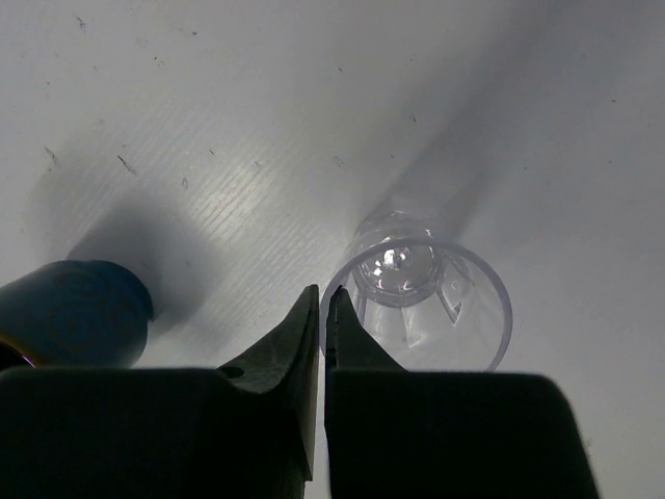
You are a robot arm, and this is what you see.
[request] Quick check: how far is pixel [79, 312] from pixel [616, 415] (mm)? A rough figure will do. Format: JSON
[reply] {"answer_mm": 277}
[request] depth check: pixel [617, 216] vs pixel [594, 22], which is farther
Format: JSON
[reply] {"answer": "pixel [617, 216]"}
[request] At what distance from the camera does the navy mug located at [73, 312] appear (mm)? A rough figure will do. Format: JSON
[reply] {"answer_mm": 162}
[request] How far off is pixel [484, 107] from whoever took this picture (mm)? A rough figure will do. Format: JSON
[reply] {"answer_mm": 177}
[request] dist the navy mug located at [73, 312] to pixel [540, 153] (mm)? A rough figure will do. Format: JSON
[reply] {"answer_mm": 210}
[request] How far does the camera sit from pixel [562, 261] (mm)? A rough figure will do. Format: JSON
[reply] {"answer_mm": 198}
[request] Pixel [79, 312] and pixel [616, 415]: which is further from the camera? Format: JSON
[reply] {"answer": "pixel [616, 415]"}
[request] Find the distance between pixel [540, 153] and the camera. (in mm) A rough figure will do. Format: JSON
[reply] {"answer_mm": 182}
